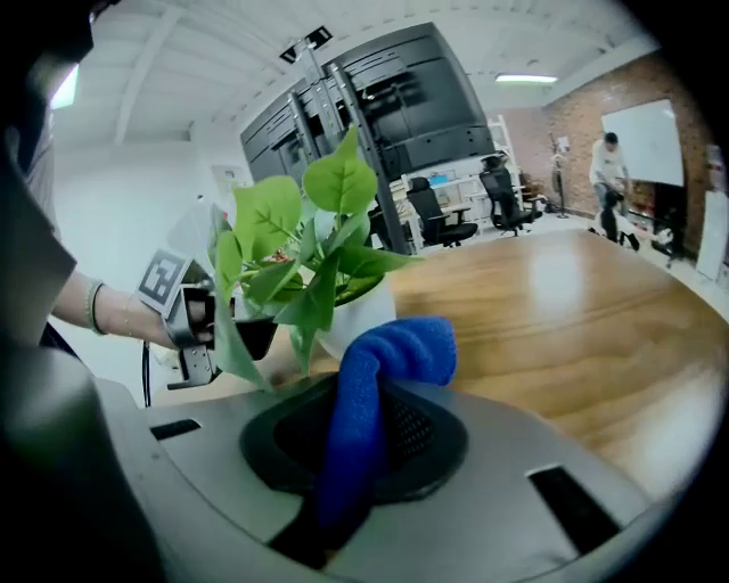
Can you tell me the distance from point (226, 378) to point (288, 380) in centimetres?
14.5

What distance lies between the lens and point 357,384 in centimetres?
8.5

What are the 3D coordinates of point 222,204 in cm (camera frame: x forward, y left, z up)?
(127.4, 132.3, 82.0)

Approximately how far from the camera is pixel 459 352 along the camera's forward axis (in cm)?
14.7

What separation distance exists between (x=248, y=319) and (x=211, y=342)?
55mm

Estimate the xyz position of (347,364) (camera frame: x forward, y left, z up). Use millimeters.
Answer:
(94, 8, -43)

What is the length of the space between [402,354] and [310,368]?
0.470 feet

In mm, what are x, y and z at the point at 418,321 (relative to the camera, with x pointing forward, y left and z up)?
(113, -39, -21)

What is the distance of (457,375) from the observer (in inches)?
5.03

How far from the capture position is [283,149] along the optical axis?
0.676 meters

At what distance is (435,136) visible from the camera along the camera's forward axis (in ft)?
1.518

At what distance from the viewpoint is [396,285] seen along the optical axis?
33.0 centimetres

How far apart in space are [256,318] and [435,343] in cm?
17.9

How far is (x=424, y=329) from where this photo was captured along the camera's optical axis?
4.31 inches

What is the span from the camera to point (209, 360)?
0.145 metres

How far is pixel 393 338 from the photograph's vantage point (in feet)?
0.343

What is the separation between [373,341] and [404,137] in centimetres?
74.1

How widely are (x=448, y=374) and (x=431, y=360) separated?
0.061 ft
